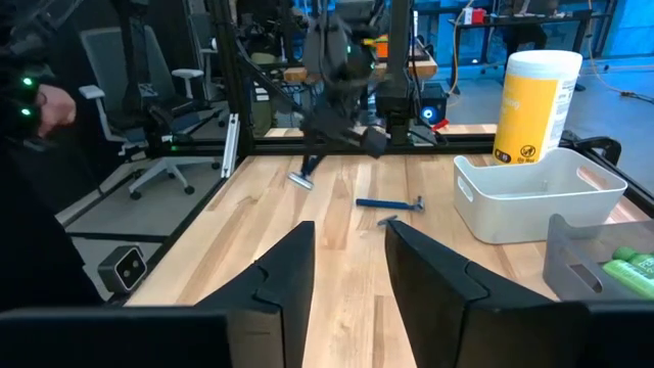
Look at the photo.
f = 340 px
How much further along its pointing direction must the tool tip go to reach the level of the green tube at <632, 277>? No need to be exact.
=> Close to 0.21 meters.
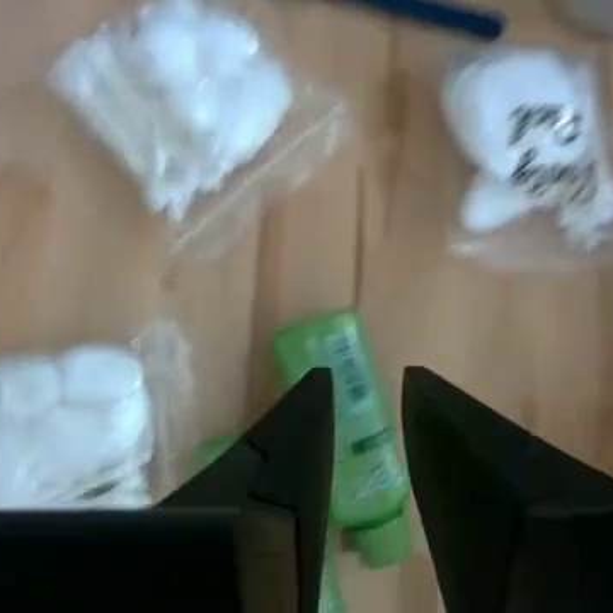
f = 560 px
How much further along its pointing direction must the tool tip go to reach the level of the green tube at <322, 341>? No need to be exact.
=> Close to 0.10 meters.
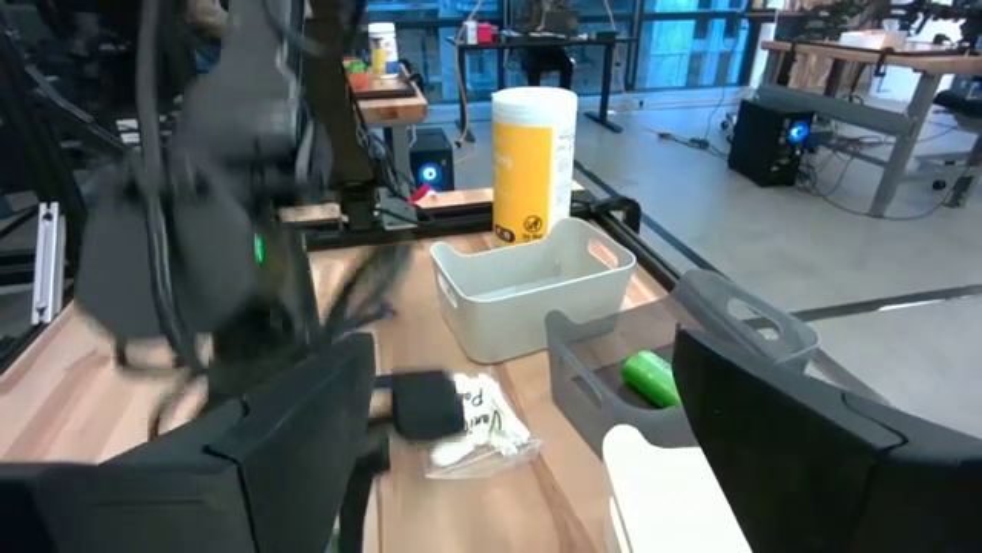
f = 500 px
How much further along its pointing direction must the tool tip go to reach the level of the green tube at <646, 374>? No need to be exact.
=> Close to 0.29 meters.
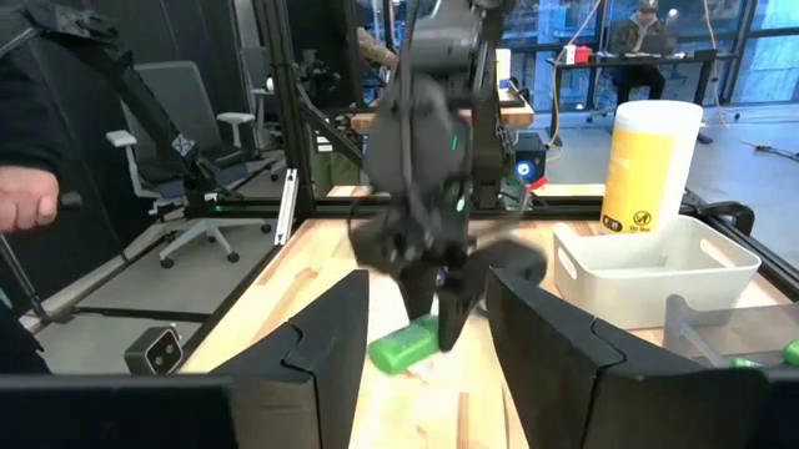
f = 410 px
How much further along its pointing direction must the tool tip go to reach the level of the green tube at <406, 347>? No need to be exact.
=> Close to 0.20 meters.
